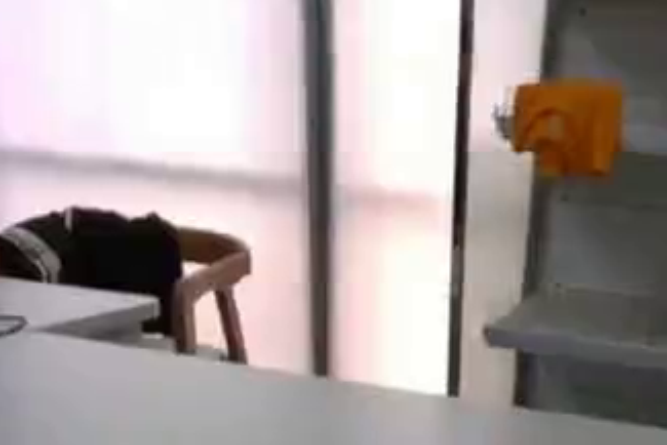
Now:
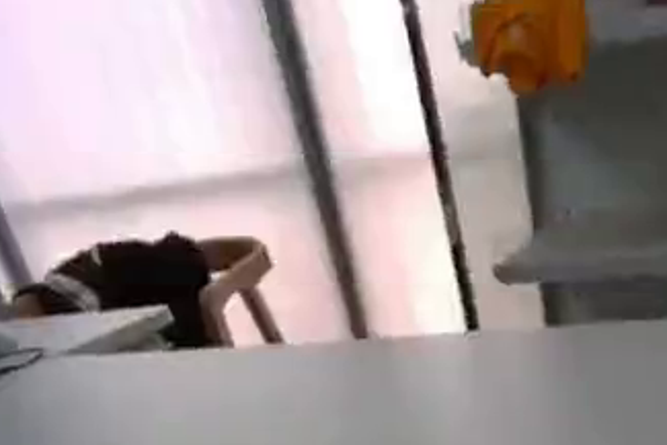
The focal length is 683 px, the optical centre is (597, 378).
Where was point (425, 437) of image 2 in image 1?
out of view
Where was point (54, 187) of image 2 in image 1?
[36, 139]
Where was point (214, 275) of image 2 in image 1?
[188, 267]
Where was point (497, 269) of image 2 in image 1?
[488, 331]
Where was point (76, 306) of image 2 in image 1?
[34, 266]
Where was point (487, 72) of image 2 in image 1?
[519, 148]
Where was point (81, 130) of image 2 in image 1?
[83, 92]
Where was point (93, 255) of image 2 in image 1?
[65, 219]
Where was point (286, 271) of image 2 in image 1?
[261, 278]
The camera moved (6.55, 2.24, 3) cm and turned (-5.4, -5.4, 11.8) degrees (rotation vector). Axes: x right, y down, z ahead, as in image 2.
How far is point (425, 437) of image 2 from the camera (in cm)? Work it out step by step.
Same point in image 1: out of view, so can't triangulate
Depth by eye ≈ 46.0 cm
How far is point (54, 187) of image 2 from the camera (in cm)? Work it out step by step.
Same point in image 1: (36, 139)
Lens distortion: too large to triangulate
Depth by eye ≈ 213.1 cm
